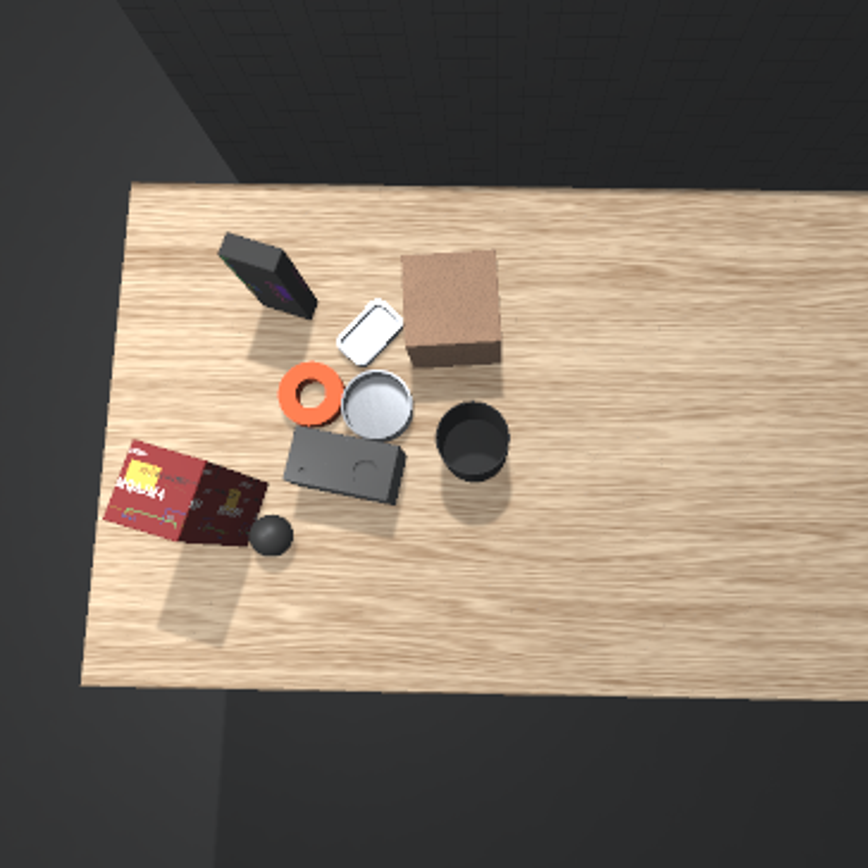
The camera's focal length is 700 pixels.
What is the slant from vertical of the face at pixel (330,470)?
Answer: 90°.
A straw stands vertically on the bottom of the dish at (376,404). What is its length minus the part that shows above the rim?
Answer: 0.7 inches.
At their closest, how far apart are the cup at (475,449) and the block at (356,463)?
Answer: 1.4 inches.
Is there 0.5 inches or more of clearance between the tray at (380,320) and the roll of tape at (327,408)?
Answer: Yes.
